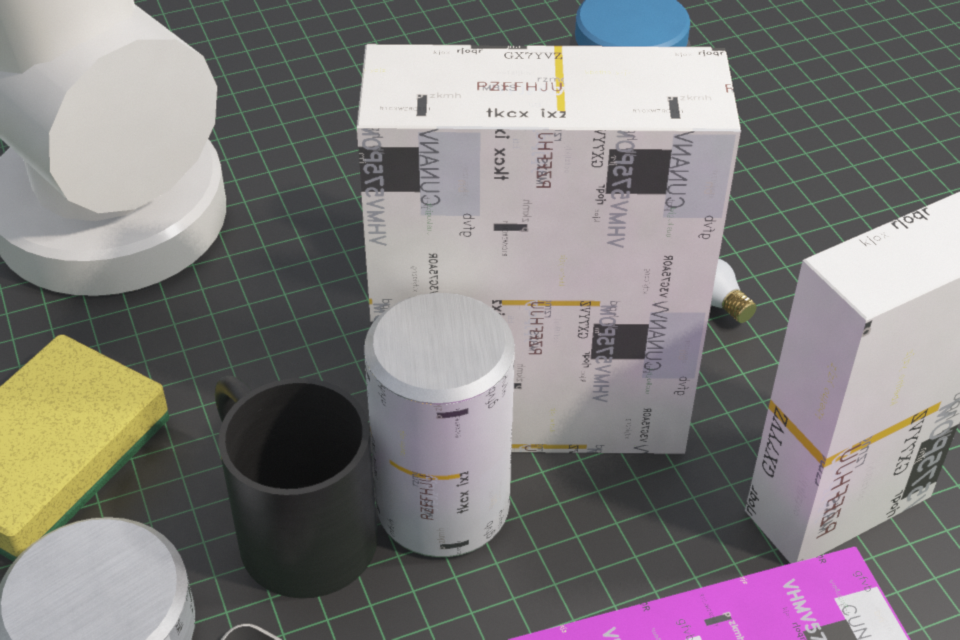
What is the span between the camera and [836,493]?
0.66m

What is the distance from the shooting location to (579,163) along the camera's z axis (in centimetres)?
60.3

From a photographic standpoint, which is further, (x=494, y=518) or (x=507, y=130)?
(x=494, y=518)

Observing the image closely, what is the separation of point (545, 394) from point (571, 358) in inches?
1.14

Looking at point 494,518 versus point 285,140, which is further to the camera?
point 285,140

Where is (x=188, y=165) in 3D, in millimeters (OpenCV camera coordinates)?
(-163, -86, 804)

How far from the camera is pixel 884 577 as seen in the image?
69.1cm

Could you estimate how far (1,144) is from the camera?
91.3 cm

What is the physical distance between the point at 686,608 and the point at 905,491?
0.14 meters

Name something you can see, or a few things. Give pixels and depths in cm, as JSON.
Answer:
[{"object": "mug", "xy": [297, 454], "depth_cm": 70.5}, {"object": "can", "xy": [441, 421], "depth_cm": 62.0}]

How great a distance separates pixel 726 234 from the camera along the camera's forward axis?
858 mm

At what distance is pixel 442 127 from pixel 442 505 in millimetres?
180

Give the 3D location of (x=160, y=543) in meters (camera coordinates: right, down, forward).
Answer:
(-0.146, 0.102, 0.660)

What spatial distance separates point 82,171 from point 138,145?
0.113 feet

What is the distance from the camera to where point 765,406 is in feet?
2.51

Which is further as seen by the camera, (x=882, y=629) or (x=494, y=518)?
(x=494, y=518)

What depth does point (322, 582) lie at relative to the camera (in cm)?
67.4

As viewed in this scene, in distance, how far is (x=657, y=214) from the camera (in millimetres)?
623
